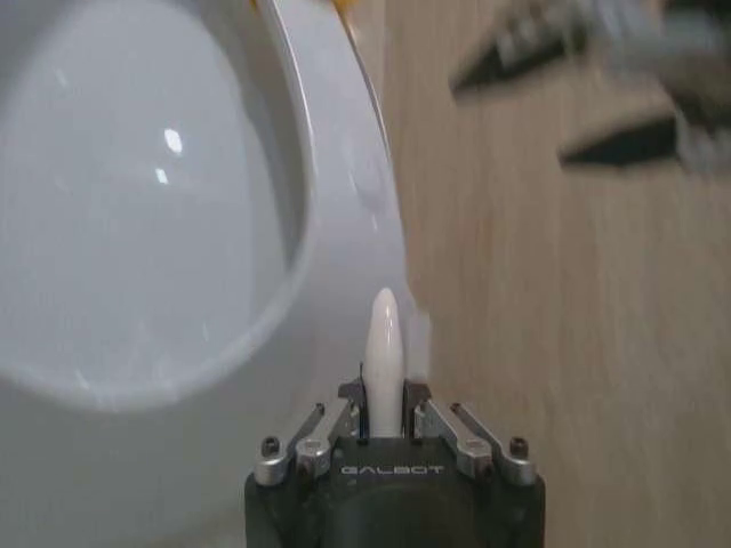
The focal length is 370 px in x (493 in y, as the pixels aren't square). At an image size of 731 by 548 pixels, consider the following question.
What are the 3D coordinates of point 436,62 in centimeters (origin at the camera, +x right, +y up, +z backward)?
(13.1, 32.1, -71.9)

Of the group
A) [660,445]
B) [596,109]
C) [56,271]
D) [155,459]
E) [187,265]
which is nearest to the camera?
[155,459]

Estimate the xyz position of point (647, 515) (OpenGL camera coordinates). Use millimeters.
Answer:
(299, -189, -395)

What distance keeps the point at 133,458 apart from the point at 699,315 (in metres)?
0.50

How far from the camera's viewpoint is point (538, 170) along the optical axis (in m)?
0.53

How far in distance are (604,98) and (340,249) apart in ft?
1.37

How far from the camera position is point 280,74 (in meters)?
0.30

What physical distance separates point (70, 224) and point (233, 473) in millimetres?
158

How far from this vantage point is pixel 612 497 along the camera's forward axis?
42.0cm

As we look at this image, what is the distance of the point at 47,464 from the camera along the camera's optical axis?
0.545ft

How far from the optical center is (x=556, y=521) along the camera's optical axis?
1.534 feet

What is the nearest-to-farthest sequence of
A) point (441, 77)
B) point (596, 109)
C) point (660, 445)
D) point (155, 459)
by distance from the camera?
point (155, 459), point (660, 445), point (596, 109), point (441, 77)

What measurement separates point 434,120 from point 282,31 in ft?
1.53

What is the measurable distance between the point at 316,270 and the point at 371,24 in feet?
2.47

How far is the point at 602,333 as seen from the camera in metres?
0.44

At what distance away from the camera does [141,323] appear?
0.815 feet

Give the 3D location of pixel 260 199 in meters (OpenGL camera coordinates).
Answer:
(-0.089, 0.051, -0.304)

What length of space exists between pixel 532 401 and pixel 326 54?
0.42 metres

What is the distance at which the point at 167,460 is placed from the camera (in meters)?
0.19

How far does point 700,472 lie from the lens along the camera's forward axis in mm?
365

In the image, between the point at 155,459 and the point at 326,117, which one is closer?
the point at 155,459

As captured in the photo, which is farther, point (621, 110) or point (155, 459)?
point (621, 110)

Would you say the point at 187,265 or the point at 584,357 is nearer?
the point at 187,265
